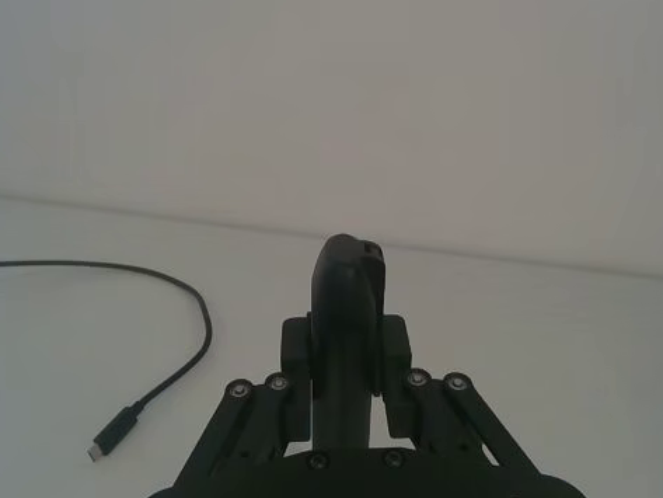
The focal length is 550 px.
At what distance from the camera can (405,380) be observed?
15.3 centimetres

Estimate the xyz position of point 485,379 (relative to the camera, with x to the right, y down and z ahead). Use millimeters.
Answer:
(100, 85, 361)

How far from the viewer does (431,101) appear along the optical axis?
510 mm

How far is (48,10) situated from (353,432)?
1.860 feet

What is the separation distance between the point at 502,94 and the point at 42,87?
0.482 metres

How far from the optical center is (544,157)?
0.513m

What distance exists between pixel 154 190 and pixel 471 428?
1.808ft

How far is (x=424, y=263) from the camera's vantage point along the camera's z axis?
0.538 meters

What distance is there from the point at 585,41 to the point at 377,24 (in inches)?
6.94

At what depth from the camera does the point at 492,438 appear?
5.20 inches

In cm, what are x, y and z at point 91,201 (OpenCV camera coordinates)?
(-28.7, -5.7, 65.0)

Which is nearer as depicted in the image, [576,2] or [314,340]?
[314,340]

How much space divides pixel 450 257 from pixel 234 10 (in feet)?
1.031

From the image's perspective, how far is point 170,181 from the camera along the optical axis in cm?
61.4

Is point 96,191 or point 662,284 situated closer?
point 662,284

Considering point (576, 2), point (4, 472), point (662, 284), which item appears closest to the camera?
point (4, 472)

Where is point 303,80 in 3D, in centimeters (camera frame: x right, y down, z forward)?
(-2.7, -16.2, 52.5)

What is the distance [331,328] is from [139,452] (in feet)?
0.644

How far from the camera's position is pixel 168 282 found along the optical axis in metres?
0.458

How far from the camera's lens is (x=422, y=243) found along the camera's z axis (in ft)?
1.898

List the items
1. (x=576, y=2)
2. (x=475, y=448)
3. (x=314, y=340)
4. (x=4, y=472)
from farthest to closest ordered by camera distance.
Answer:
(x=576, y=2) → (x=4, y=472) → (x=314, y=340) → (x=475, y=448)

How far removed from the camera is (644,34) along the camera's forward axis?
44.7 centimetres

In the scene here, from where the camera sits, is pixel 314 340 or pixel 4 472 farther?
pixel 4 472
